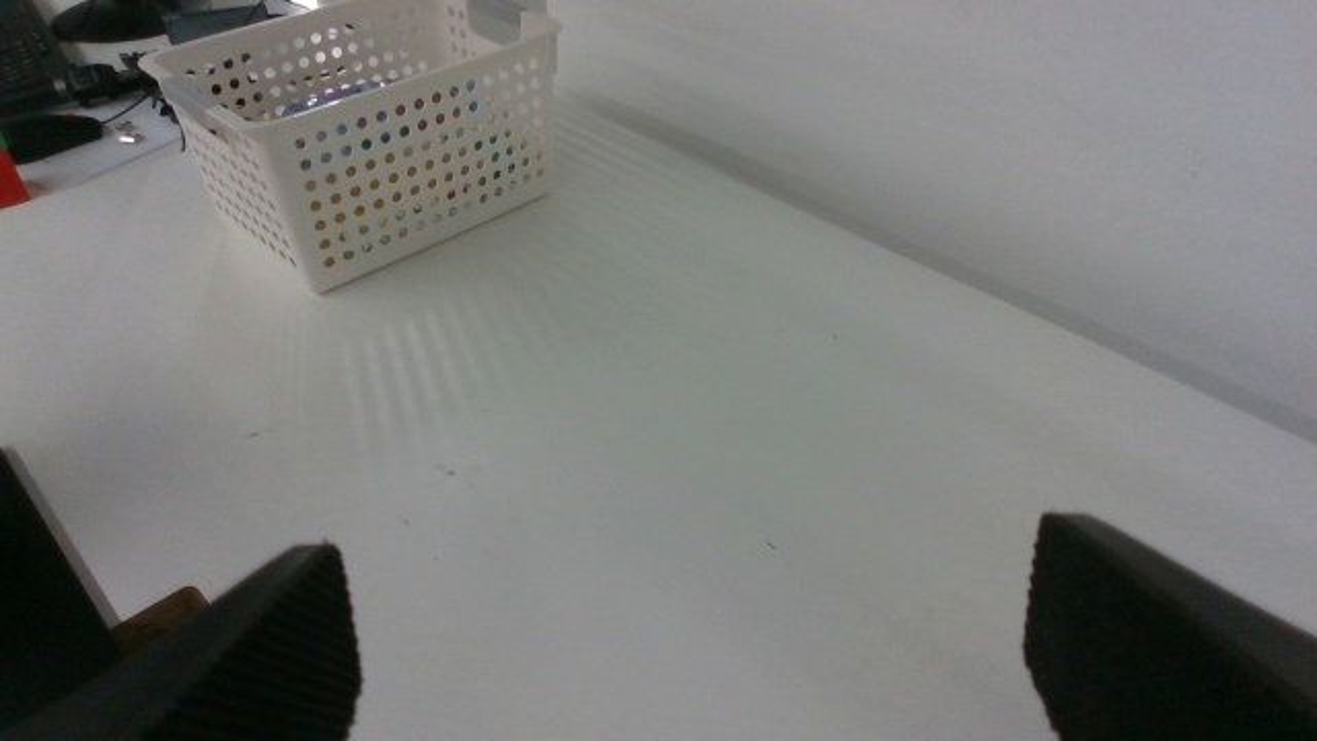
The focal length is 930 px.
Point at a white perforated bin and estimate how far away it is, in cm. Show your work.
Location: (359, 178)
Edges: (206, 180), (549, 87)
Size in the image = √((549 - 206)² + (180 - 87)²) = 355 px
Physical size ≈ 27.5 cm
Distance = focal length · physical size / size in the image = 930 · 27.5 / 355 = 72.0 cm
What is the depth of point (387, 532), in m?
0.521
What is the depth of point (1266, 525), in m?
0.536
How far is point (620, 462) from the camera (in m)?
0.560
